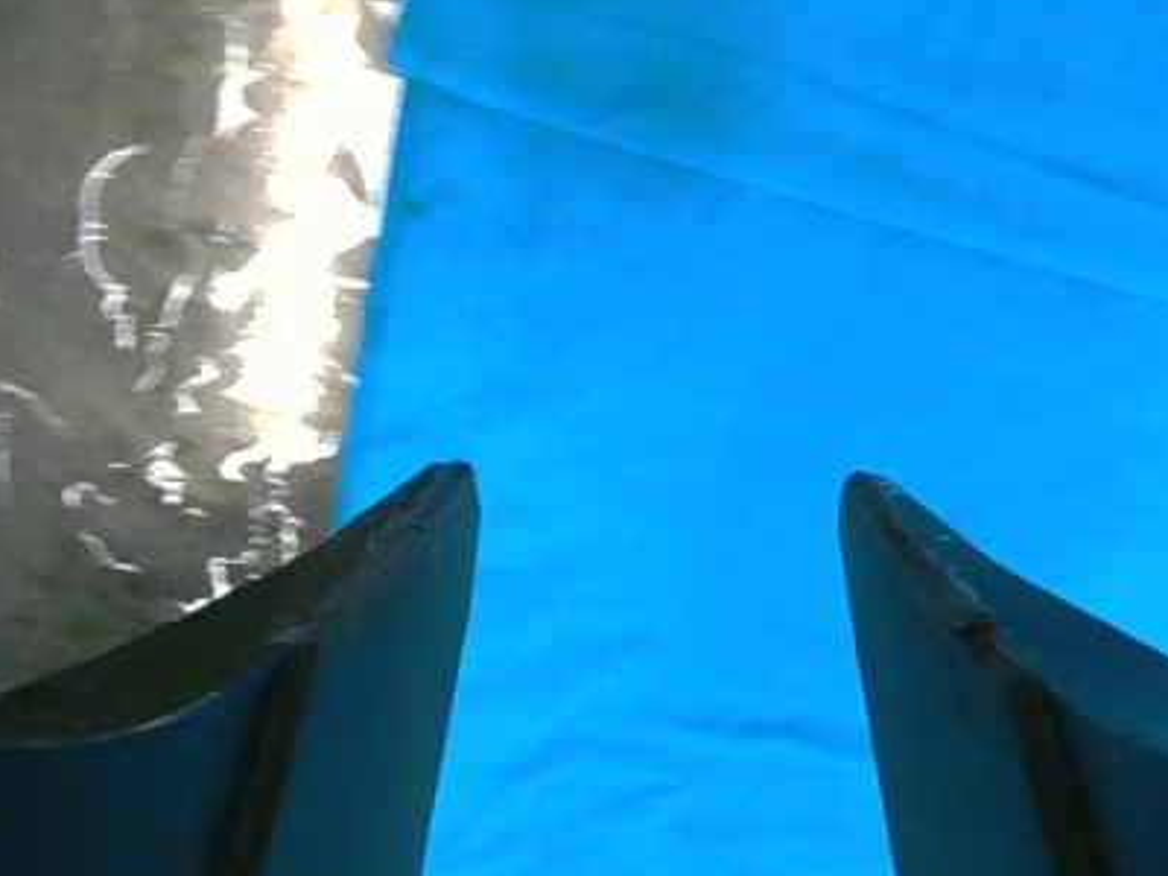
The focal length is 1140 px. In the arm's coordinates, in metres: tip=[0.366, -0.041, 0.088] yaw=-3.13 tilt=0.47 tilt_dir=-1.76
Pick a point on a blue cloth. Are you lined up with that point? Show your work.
Blue cloth: at (1023, 80)
Going straight down, the gripper lands at: (622, 294)
Offset right in the picture: about 0.071 m
Offset up in the picture: about 0.041 m
Picture right, in the arm's axes = (cos(yaw), sin(yaw)) = (cos(-3.13), sin(-3.13)) = (-1.000, -0.012)
Picture up, in the arm's axes = (-sin(yaw), cos(yaw)) = (0.012, -1.000)
Move = offset right * picture right + offset up * picture up = 0.071 * (-1.000, -0.012) + 0.041 * (0.012, -1.000) = (-0.071, -0.042) m
Goal = tip + move = (0.366, -0.041) + (-0.071, -0.042) = (0.295, -0.083) m
Length of the move = sqrt((-0.071)^2 + (-0.042)^2) = 0.082 m
Lined up (within 0.02 m)? 0.082 >= 0.02, so no
